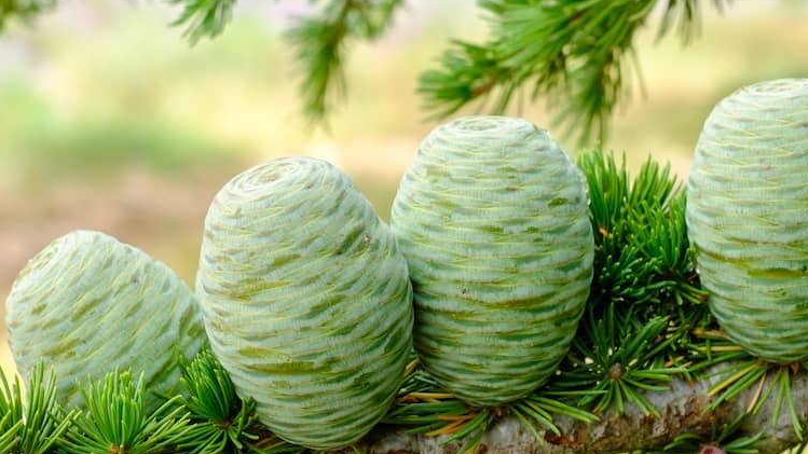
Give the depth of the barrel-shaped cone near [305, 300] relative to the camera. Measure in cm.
46.7
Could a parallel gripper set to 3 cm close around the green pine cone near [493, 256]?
No
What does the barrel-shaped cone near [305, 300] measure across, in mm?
56
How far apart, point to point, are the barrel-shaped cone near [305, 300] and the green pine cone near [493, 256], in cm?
5.5
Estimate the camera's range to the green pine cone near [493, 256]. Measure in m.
0.485
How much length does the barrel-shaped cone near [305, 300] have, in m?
0.079
